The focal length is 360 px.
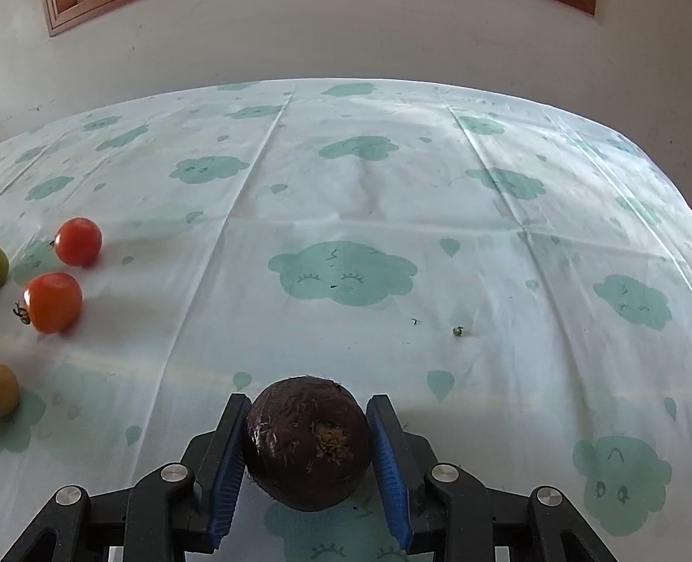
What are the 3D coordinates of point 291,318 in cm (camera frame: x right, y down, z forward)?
(-2.4, 1.6, 15.7)

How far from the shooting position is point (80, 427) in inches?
4.39

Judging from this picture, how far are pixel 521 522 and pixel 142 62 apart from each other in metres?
1.159

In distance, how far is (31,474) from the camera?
0.091m

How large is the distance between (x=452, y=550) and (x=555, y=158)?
358mm

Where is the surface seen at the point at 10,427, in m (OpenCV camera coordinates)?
(-0.155, 0.066, 0.103)

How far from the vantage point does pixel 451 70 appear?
75.5 cm

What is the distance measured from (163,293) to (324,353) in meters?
0.089

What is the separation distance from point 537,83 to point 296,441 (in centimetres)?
98.7

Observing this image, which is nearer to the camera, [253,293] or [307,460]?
[307,460]

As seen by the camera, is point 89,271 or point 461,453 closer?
point 461,453

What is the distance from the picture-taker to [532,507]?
62mm

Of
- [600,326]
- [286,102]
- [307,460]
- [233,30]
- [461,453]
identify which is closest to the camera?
[307,460]

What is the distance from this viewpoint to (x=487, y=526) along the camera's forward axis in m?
0.056

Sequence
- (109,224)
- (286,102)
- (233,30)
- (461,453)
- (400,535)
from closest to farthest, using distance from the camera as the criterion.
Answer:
(400,535) → (461,453) → (109,224) → (286,102) → (233,30)

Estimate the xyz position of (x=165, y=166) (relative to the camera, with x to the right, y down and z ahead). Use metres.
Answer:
(-0.148, -0.099, 0.267)

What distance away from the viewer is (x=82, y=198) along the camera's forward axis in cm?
24.0

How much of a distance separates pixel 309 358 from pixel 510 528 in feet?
0.327

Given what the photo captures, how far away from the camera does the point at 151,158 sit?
0.922 feet

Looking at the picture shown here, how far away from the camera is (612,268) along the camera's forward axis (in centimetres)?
19.1

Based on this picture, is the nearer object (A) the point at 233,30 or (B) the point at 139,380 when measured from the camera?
(B) the point at 139,380

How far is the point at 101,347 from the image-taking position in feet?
0.461

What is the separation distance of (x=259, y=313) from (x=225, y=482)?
0.092 meters
